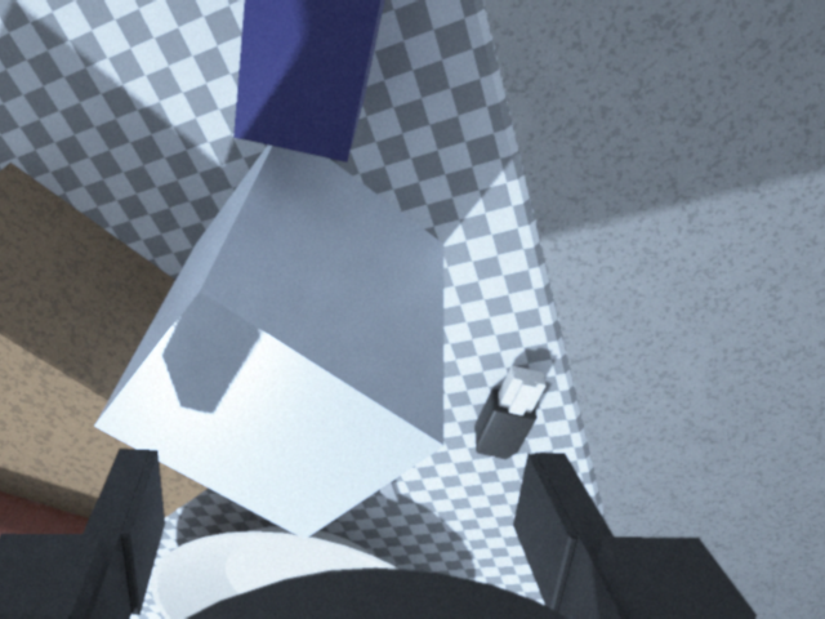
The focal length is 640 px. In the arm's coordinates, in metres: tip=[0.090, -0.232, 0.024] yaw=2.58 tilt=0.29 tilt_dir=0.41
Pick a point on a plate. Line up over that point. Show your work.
Plate: pixel (246, 565)
Spot straight below the gripper: (347, 452)
Gap right in the picture ~ -0.053 m
Gap up in the picture ~ -0.206 m
Picture right, in the arm's axes = (cos(yaw), sin(yaw)) = (cos(2.58), sin(2.58)) = (-0.846, 0.533)
Picture up, in the arm's axes = (-sin(yaw), cos(yaw)) = (-0.533, -0.846)
Move = gap right * picture right + gap up * picture up = -0.053 * (-0.846, 0.533) + (-0.206) * (-0.533, -0.846) = (0.155, 0.146) m
Target = tip + move = (0.090, -0.232) + (0.155, 0.146) = (0.245, -0.086) m
Distance to move = sqrt(0.155**2 + 0.146**2) = 0.213 m
Lined up before moving (within 0.02 m)? 0.213 >= 0.02, so no
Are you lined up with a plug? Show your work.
Plug: pixel (508, 414)
Spot straight below the gripper: (347, 452)
Gap right in the picture ~ 0.054 m
Gap up in the picture ~ -0.056 m, ignoring height (the point only appears above the landing spot because of the viewpoint)
Picture right, in the arm's axes = (cos(yaw), sin(yaw)) = (cos(2.58), sin(2.58)) = (-0.846, 0.533)
Picture up, in the arm's axes = (-sin(yaw), cos(yaw)) = (-0.533, -0.846)
Move = gap right * picture right + gap up * picture up = 0.054 * (-0.846, 0.533) + (-0.056) * (-0.533, -0.846) = (-0.016, 0.076) m
Target = tip + move = (0.090, -0.232) + (-0.016, 0.076) = (0.074, -0.156) m
Distance to move = sqrt((-0.016)**2 + 0.076**2) = 0.078 m
Lined up (within 0.02 m)? 0.078 >= 0.02, so no
